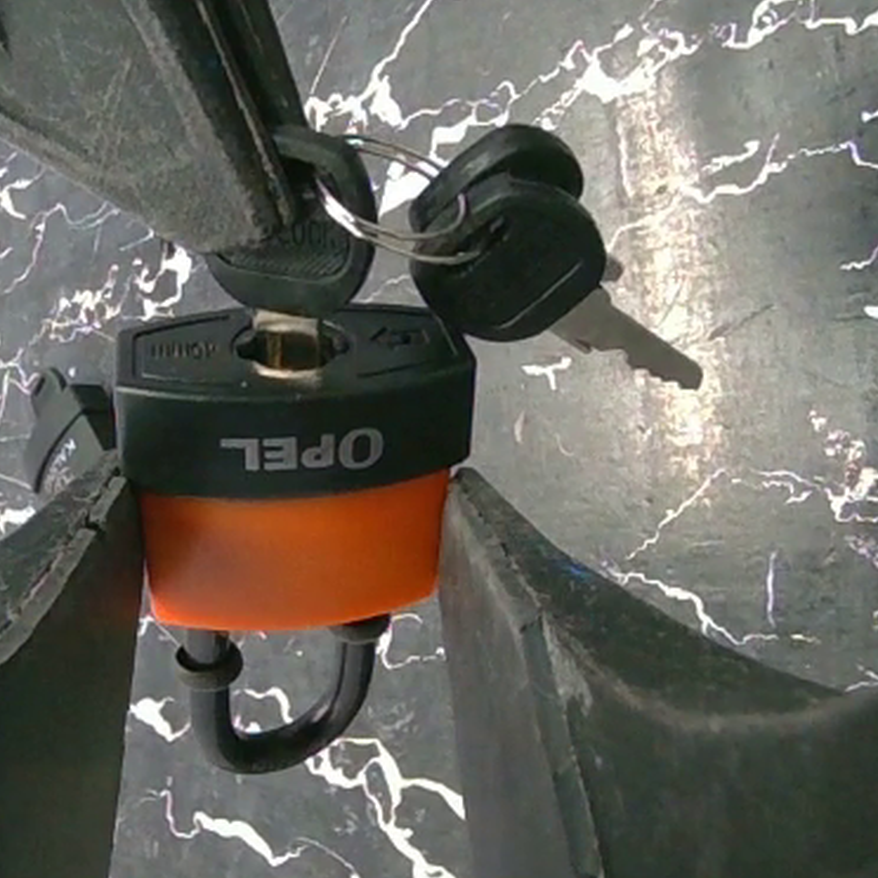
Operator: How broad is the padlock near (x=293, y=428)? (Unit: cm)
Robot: About 4.2 cm.
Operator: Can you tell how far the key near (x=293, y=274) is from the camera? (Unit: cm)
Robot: It's roughly 12.5 cm from the lens.
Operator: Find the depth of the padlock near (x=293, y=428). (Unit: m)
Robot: Roughly 0.123 m from the viewpoint.
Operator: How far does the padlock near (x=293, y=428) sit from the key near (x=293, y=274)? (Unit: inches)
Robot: Just about 0.7 in.
